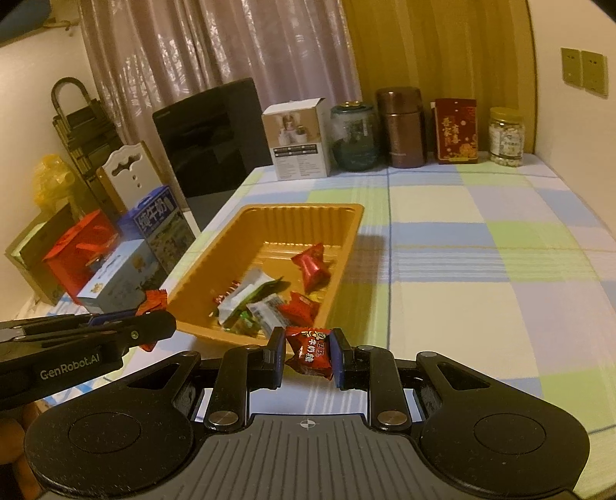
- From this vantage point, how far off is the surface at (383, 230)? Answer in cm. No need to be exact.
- 48 cm
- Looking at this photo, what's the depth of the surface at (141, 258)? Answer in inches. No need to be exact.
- 32 in
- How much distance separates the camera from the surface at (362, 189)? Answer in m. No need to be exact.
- 0.61 m
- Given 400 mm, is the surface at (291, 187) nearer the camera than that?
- no
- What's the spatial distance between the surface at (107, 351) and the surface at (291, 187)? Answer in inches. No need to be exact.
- 24 in
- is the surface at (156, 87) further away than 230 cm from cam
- no
